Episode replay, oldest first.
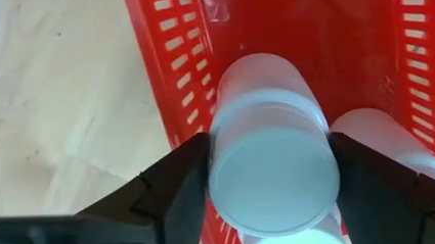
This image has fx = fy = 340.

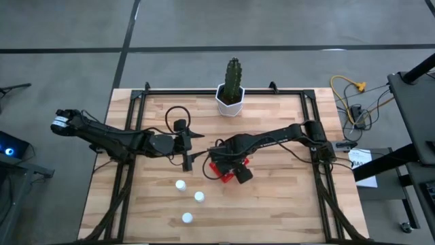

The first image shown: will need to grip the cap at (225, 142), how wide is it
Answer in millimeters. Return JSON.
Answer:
{"answer_mm": 34}
